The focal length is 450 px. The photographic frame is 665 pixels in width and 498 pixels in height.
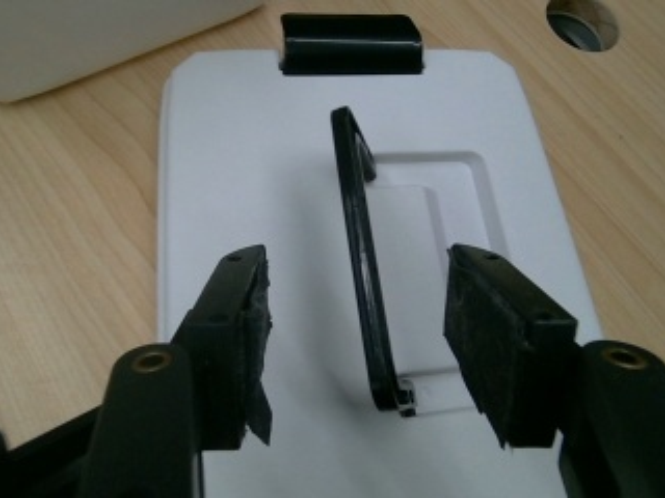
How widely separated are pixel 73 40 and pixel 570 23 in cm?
29.8

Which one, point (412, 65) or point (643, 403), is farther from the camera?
point (412, 65)

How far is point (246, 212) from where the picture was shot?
0.597 feet

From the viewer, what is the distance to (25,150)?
20.6cm

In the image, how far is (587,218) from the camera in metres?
0.24

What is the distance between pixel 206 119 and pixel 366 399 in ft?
0.44

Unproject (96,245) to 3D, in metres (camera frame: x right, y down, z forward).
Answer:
(-0.104, -0.001, 0.196)

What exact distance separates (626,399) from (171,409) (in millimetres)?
61

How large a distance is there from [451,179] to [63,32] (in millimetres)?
183

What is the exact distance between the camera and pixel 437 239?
0.19 metres

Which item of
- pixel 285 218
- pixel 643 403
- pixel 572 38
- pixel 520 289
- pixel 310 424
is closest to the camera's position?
pixel 643 403

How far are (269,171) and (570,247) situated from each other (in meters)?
0.14

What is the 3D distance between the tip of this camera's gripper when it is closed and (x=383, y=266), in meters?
0.07

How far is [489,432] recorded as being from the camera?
16.5 cm

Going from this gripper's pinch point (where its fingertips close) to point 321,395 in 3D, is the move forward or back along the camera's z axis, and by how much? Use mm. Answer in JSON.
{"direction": "forward", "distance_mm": 49}

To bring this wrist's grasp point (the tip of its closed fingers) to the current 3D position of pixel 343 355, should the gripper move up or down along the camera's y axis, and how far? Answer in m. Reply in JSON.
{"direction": "down", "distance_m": 0.033}

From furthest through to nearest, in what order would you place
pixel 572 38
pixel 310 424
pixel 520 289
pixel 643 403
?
pixel 572 38, pixel 310 424, pixel 520 289, pixel 643 403

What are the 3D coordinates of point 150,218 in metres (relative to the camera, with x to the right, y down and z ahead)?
(-0.083, -0.014, 0.205)

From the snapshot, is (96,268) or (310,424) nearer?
(310,424)

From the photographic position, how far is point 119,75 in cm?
22.8

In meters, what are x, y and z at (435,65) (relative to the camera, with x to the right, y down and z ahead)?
(0.050, -0.090, 0.222)

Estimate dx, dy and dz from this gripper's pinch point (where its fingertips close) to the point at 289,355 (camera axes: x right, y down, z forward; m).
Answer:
(-0.021, 0.033, 0.052)

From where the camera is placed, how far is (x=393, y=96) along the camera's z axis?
8.32 inches

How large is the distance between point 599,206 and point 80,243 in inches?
10.17

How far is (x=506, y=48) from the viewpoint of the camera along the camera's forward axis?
0.27 metres

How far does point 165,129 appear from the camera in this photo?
192mm

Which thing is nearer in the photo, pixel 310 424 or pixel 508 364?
pixel 508 364
